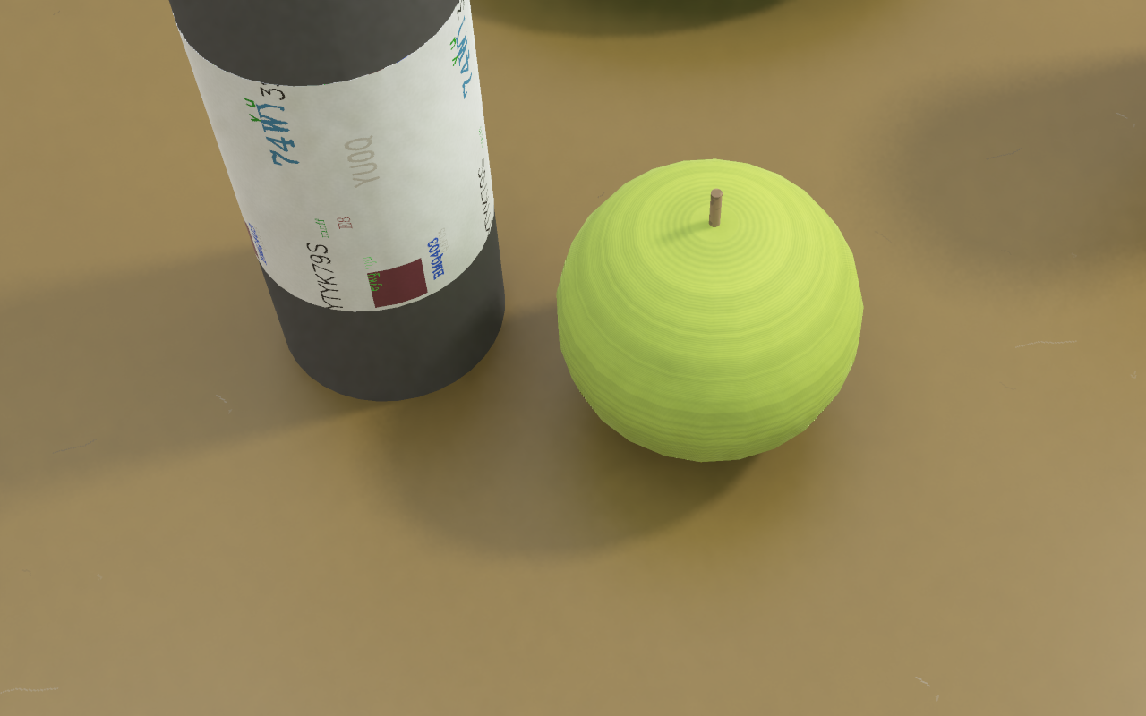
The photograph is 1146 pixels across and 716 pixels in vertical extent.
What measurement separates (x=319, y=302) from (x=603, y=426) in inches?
3.10

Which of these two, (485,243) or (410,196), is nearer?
(410,196)

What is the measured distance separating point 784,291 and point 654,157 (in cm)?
11.4

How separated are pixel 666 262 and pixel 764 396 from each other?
36mm

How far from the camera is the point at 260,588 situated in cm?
35.4

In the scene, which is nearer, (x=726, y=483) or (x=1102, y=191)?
(x=726, y=483)

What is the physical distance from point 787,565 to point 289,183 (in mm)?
146

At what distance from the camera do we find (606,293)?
0.329 m

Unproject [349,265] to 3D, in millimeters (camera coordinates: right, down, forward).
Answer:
(-50, -21, 334)

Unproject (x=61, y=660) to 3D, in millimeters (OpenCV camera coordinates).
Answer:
(-119, 70, 346)

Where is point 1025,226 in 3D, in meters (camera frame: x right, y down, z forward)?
(0.124, -0.036, 0.407)

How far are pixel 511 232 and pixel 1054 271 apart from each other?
0.147 m

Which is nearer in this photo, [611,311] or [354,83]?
[354,83]

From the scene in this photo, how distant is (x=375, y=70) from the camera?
0.945 feet

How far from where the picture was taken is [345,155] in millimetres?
304

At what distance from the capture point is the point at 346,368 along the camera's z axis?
1.219 feet

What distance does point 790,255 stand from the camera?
0.325 m

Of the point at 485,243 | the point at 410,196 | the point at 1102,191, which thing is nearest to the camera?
the point at 410,196

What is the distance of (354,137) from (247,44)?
31mm

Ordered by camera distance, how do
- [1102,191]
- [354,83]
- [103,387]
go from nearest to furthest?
[354,83], [103,387], [1102,191]

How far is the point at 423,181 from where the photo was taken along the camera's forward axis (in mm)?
320

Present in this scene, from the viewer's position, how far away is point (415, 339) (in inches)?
14.27

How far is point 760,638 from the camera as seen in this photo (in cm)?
34.3
